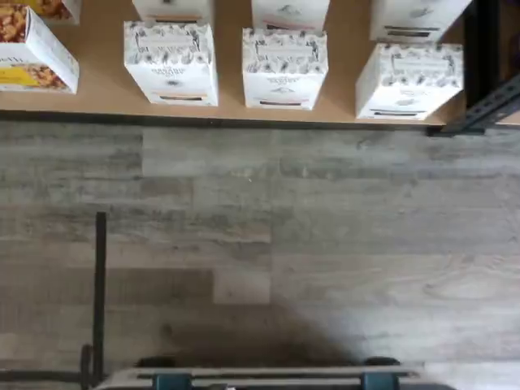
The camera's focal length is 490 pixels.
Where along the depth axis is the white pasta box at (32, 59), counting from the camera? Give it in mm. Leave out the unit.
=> 729
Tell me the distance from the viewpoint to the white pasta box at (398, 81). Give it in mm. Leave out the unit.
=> 696
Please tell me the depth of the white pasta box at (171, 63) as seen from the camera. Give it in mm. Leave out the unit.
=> 697
